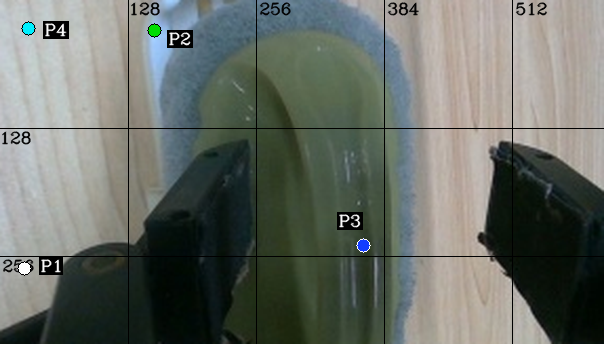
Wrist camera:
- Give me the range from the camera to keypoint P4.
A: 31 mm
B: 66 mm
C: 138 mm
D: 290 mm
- C
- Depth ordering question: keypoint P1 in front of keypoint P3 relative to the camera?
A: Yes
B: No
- B
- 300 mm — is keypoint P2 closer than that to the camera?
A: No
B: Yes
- B
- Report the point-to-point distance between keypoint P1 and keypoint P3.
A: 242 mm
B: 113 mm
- B
